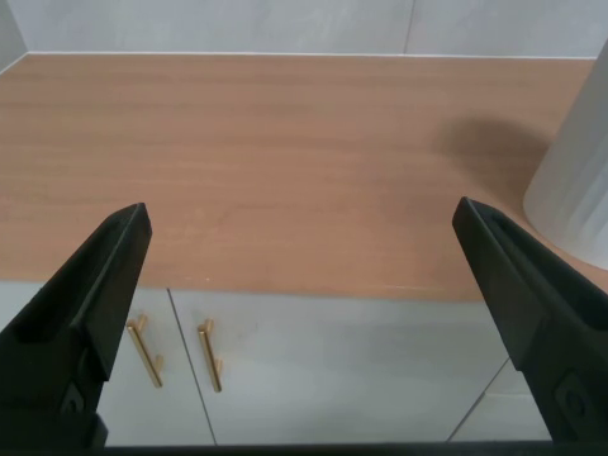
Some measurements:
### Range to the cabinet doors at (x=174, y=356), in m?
Roughly 0.495 m

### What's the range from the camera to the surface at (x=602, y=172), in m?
Roughly 0.366 m

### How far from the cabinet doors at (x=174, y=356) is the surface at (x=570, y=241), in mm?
Roughly 452 mm

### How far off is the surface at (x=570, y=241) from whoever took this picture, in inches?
Roughly 16.2 in

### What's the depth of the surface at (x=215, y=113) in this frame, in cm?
Roughly 62.1 cm

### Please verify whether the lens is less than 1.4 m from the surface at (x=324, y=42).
Yes

